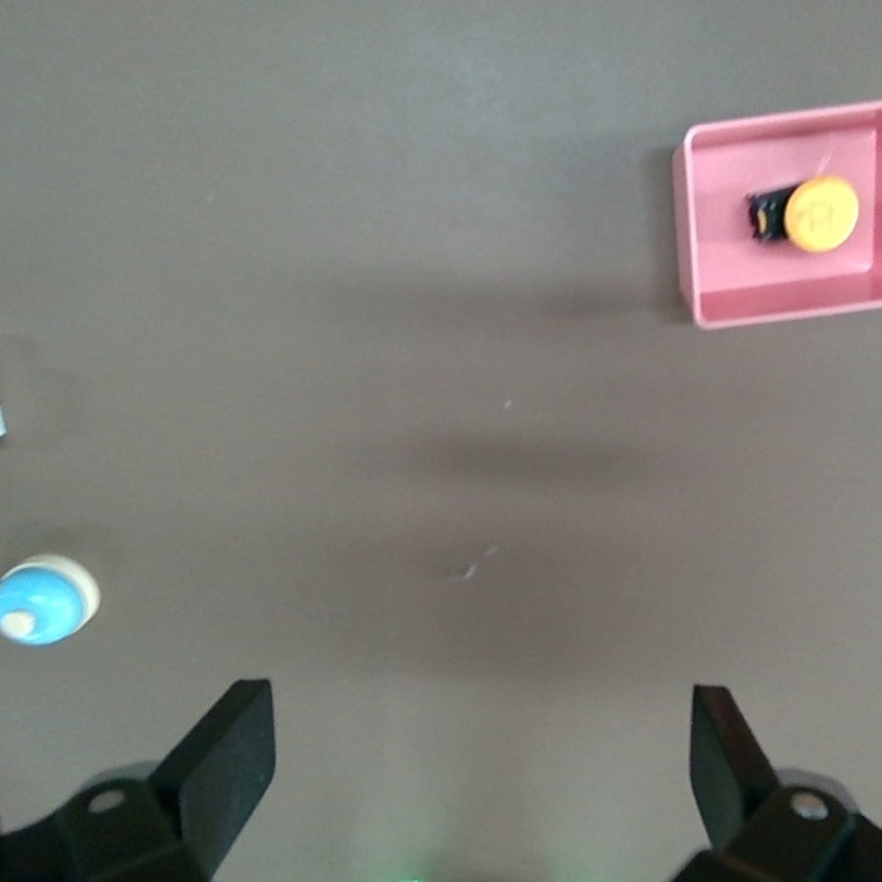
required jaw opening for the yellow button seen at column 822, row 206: 4 cm.
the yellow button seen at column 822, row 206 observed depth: 38 cm.
